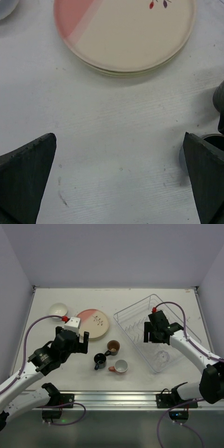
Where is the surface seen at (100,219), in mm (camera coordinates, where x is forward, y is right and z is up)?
(320, -17, -157)

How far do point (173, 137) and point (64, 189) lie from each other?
7.15 inches

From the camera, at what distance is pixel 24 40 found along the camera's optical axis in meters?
0.370

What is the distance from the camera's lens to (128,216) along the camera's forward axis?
316mm

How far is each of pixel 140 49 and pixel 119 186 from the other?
20.3 cm

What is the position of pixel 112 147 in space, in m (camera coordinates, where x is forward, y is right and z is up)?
(0.333, 0.001, -0.053)

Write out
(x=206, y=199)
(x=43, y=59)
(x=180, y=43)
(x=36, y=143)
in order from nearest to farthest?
1. (x=206, y=199)
2. (x=36, y=143)
3. (x=180, y=43)
4. (x=43, y=59)

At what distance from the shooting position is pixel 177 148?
0.323 m

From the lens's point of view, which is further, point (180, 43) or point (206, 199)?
point (180, 43)

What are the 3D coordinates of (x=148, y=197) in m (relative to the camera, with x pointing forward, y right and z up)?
(0.317, 0.053, -0.127)

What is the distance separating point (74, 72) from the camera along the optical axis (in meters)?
0.354

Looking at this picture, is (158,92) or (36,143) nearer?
(36,143)

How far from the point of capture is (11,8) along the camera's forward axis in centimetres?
34.6

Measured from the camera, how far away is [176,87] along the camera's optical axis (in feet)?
1.101

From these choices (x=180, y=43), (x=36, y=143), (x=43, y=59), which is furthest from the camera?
(x=43, y=59)

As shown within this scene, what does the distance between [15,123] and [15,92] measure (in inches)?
1.94

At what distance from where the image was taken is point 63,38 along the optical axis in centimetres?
31.3

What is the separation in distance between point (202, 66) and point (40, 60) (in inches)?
10.21

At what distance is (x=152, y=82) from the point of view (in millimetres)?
340

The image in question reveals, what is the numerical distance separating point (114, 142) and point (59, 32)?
0.585ft

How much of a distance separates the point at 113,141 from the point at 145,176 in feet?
0.229

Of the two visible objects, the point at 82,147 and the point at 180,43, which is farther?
the point at 82,147

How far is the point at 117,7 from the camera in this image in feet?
1.054
